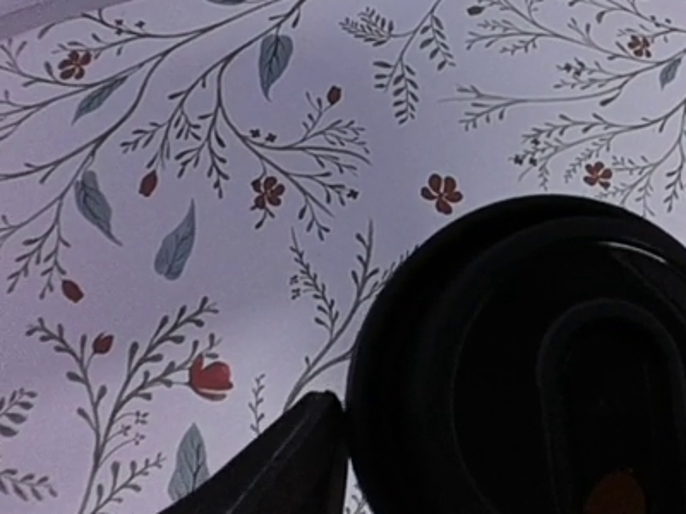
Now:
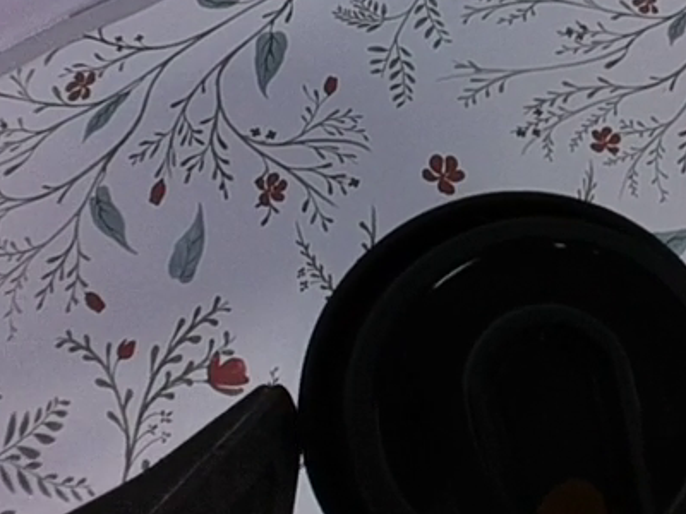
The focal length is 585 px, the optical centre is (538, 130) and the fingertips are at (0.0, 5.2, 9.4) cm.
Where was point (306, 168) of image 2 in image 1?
[304, 175]
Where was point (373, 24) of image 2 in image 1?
[379, 39]
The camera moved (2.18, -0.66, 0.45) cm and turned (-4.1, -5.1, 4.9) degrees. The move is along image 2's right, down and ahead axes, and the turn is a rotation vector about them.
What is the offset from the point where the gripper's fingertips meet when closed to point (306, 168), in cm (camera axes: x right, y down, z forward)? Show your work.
Match in image 1: (304, 175)
Lens distortion: large, but it has little effect on this depth
With the camera's turn undone = (304, 175) rotated by (4.1, 5.1, -4.9) degrees = (366, 149)
Parallax in x = 366 − 306 = 60 px
Pixels from centre = 366 − 538 = -172 px
Depth = (focal length × move right − pixels from centre × move ahead) ÷ parallax = (585 × 2.18 − (-172) × 0.45) ÷ 60 = (1275.3 − (-77.4)) ÷ 60 = 1352.7 ÷ 60 = 22.5 cm
Right of the camera ≈ -9.4 cm
Down from the camera ≈ 1.6 cm
Offset = (right, down, depth) − fingertips = (-9.4, 1.6, 22.5) − (0.0, 5.2, 9.4) = (-9.4, -3.6, 13.1) cm
Between the fingers? no
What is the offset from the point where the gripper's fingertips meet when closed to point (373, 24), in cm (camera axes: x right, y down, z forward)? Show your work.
Match in image 1: (379, 39)
Lens distortion: small
With the camera's turn undone = (379, 39) rotated by (4.1, 5.1, -4.9) degrees = (423, 10)
Parallax in x = 423 − 373 = 50 px
Pixels from centre = 423 − 538 = -115 px
Depth = (focal length × move right − pixels from centre × move ahead) ÷ parallax = (585 × 2.18 − (-115) × 0.45) ÷ 50 = (1275.3 − (-51.75)) ÷ 50 = 1327.05 ÷ 50 = 26.5 cm
Right of the camera ≈ -7.8 cm
Down from the camera ≈ -5.0 cm
Offset = (right, down, depth) − fingertips = (-7.8, -5.0, 26.5) − (0.0, 5.2, 9.4) = (-7.8, -10.2, 17.1) cm
Between the fingers? no
